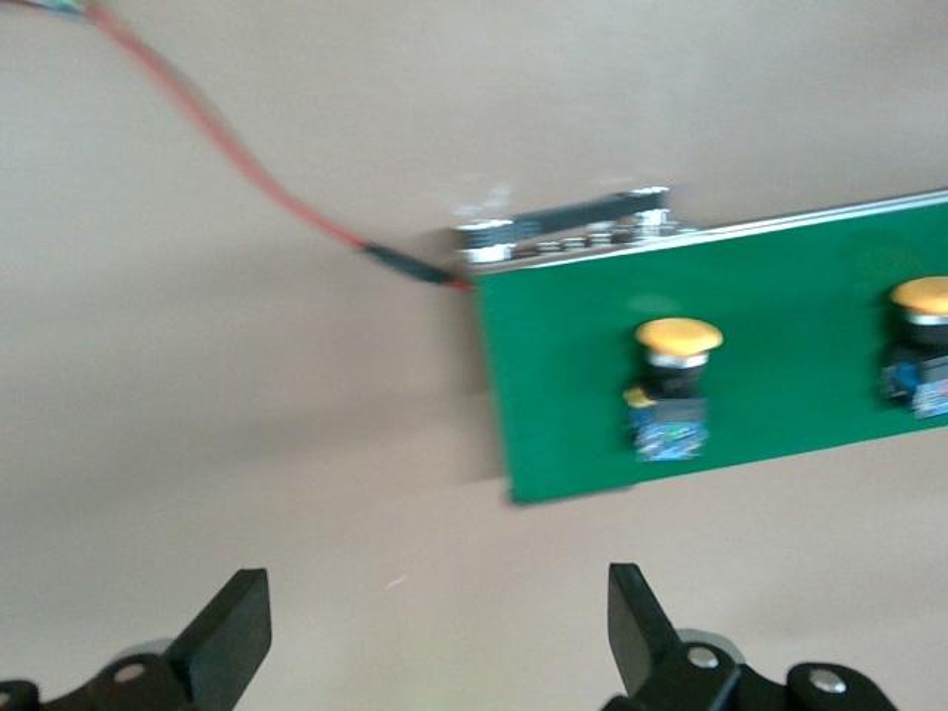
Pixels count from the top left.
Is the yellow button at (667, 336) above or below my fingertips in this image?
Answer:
above
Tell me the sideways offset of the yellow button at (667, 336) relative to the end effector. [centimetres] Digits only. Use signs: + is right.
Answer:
11.6
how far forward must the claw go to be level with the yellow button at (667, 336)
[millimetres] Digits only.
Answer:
163
